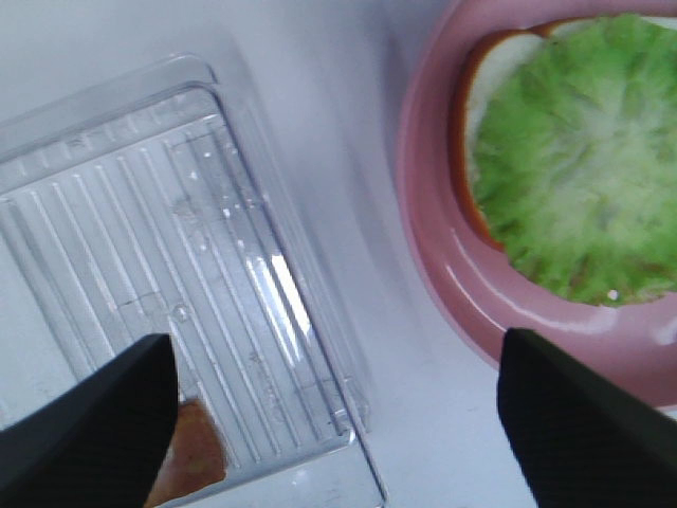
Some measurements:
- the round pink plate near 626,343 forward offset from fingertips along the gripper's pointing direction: 111 millimetres
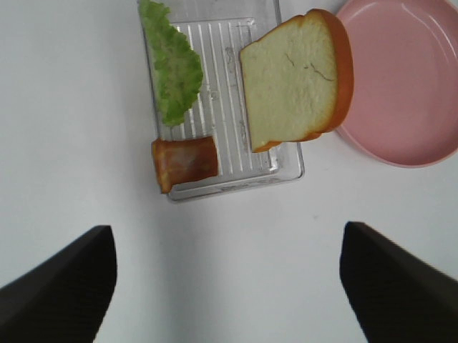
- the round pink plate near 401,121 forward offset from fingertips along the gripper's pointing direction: 299 millimetres
